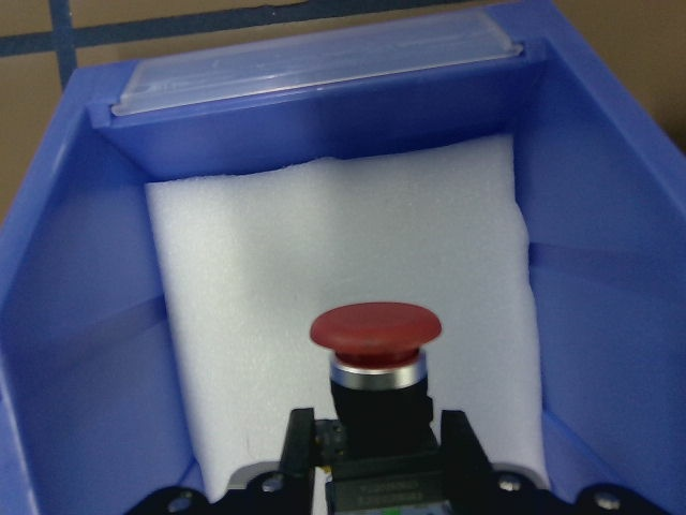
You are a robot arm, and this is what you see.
- Which one is closer up, the red button at (370, 335) or the blue bin at (93, 433)? Tell me briefly.
- Closer: the red button
- Along whichever side is longest, how long is the red button at (370, 335)? Tell me briefly.
- Around 3.7cm, longest side.
